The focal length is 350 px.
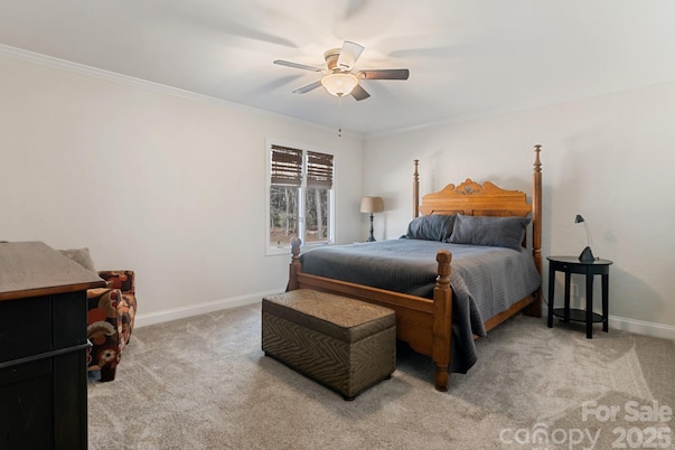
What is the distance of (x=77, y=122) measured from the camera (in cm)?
306

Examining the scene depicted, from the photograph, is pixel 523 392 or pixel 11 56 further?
pixel 11 56

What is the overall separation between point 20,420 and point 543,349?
325 cm

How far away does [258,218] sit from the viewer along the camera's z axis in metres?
4.33

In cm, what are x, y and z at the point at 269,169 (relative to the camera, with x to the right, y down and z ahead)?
(-87, -70, 442)

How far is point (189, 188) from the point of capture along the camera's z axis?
374 centimetres

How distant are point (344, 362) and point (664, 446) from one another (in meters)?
1.63

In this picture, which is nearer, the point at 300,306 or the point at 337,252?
the point at 300,306

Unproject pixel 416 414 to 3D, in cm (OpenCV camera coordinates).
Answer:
(45, 107, 195)

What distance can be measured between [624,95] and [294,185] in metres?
3.68

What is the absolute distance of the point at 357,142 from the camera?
5615mm

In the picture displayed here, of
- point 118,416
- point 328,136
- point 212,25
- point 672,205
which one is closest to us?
point 118,416

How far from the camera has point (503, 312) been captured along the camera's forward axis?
9.70 feet

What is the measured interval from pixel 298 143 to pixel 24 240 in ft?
9.93

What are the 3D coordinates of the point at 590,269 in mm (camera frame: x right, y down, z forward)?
(2274, 398, 3105)

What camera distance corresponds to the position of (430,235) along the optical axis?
4224 mm

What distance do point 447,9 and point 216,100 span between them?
8.76ft

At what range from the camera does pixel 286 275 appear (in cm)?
464

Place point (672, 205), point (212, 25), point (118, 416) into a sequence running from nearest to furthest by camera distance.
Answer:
point (118, 416) < point (212, 25) < point (672, 205)

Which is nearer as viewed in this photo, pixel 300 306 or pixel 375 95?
pixel 300 306

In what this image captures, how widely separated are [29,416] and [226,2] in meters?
2.21

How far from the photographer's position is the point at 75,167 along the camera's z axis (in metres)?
3.04

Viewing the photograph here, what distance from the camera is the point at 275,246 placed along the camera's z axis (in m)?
4.58
